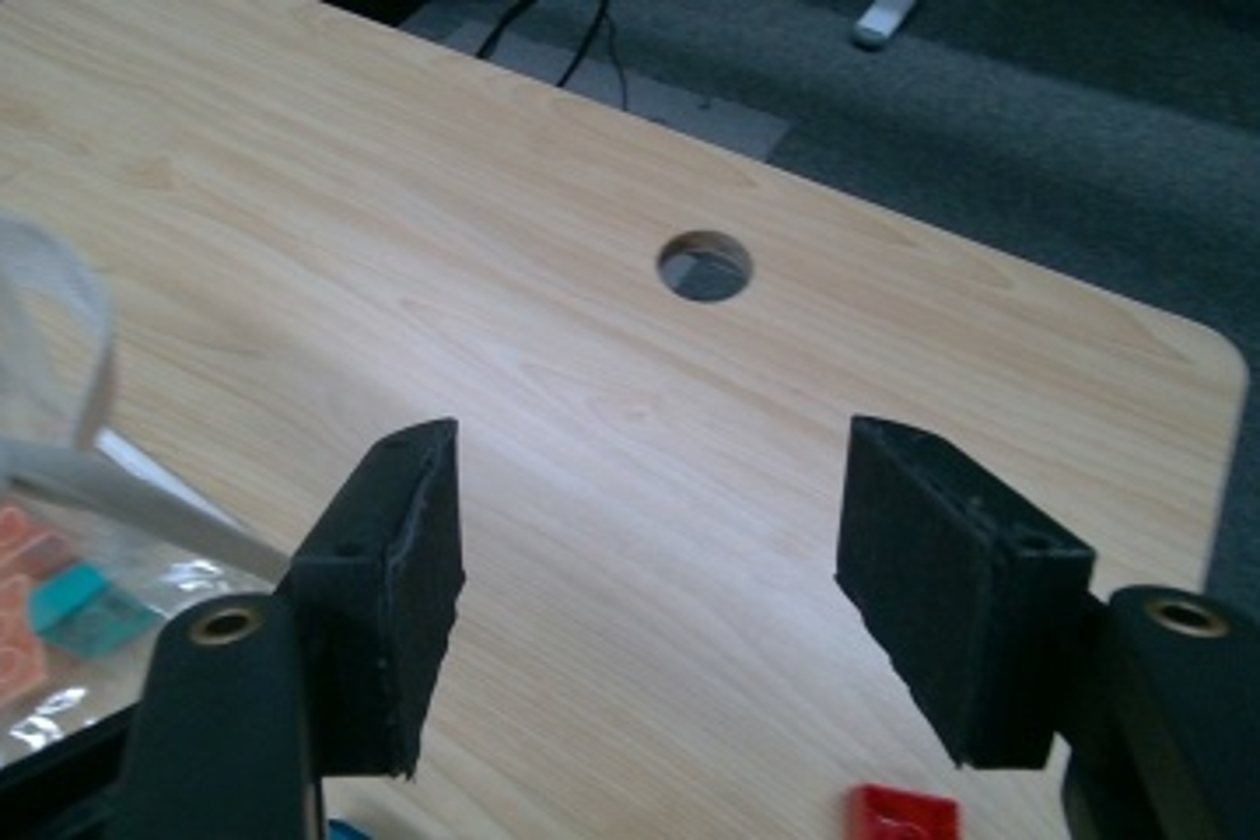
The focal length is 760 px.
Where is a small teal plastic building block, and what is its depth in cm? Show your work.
Location: (89, 617)
Opposite edges: (43, 585), (122, 643)
Apparent size = sqrt((122 - 43)**2 + (643 - 585)**2) = 98 px
Physical size ~ 3.7 cm
Depth = focal length * physical size / apparent size = 760 * 3.7 / 98 = 28.7 cm
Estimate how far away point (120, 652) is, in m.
0.303
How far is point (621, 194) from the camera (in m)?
0.421
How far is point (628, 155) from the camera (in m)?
0.437
